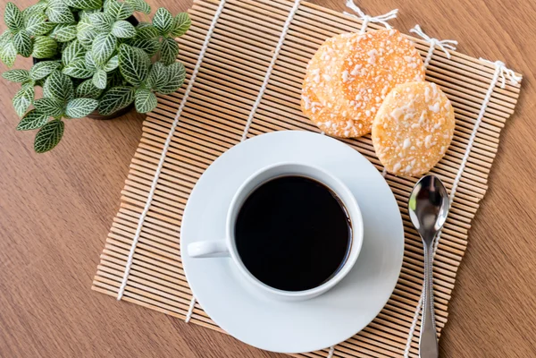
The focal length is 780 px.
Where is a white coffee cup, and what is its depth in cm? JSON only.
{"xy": [238, 204], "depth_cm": 49.2}
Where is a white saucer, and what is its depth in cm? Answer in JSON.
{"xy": [316, 311], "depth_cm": 51.9}
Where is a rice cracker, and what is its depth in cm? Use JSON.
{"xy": [413, 128], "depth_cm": 54.2}
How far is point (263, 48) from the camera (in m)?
0.569
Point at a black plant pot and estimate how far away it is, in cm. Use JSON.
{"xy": [96, 112], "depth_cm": 52.2}
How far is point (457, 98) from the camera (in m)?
0.566
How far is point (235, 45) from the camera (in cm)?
56.8
